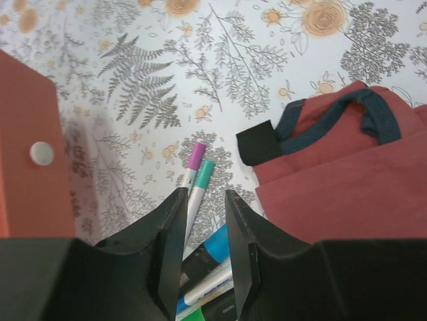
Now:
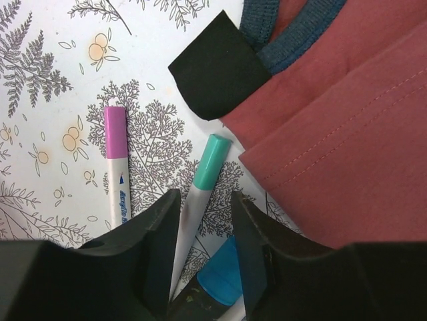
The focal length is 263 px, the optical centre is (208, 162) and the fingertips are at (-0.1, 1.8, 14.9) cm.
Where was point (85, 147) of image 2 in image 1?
[174, 158]
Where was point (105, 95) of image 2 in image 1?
[196, 135]
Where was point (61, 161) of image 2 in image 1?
[158, 161]
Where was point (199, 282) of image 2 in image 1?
[206, 245]
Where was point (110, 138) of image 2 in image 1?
[192, 158]
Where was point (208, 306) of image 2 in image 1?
[206, 259]
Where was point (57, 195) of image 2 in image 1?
[147, 178]
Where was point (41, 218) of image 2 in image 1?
[132, 188]
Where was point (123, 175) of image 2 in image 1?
[192, 179]
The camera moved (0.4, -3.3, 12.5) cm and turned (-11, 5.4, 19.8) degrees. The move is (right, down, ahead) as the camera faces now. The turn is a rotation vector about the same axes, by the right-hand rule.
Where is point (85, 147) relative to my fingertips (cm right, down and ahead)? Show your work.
Same point in image 1: (174, 158)
Lens distortion: small
Corrected for the turn = (174, 158) rotated by (11, -5.4, -19.8) degrees = (140, 124)
Parallax in x = 140 - 85 = 55 px
Pixels from centre = 140 - 208 = -68 px
Depth = (focal length × move right - pixels from centre × move ahead) / parallax = (263 × 0.4 - (-68) × 12.5) / 55 = (105.2 - (-850)) / 55 = 955.2 / 55 = 17.4 cm
Right of the camera = (x - centre x) × depth / focal length = (85 - 208) × 17.4 / 263 = -8.1 cm
Down from the camera = (y - centre y) × depth / focal length = (147 - 162) × 17.4 / 263 = -1.0 cm
Offset = (right, down, depth) - fingertips = (-8.1, -1.0, 17.4) - (-0.1, 1.8, 14.9) = (-8.0, -2.8, 2.5) cm
Is that point where the fingertips would close? no
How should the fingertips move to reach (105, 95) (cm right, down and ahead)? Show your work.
Same point in image 1: (196, 135)
Lens distortion: small
Corrected for the turn = (196, 135) rotated by (11, -5.4, -19.8) degrees = (153, 93)
Parallax in x = 153 - 105 = 48 px
Pixels from centre = 153 - 208 = -55 px
Depth = (focal length × move right - pixels from centre × move ahead) / parallax = (263 × 0.4 - (-55) × 12.5) / 48 = (105.2 - (-687.5)) / 48 = 792.7 / 48 = 16.5 cm
Right of the camera = (x - centre x) × depth / focal length = (105 - 208) × 16.5 / 263 = -6.5 cm
Down from the camera = (y - centre y) × depth / focal length = (95 - 162) × 16.5 / 263 = -4.2 cm
Offset = (right, down, depth) - fingertips = (-6.5, -4.2, 16.5) - (-0.1, 1.8, 14.9) = (-6.4, -6.0, 1.6) cm
Is that point where the fingertips would close? no
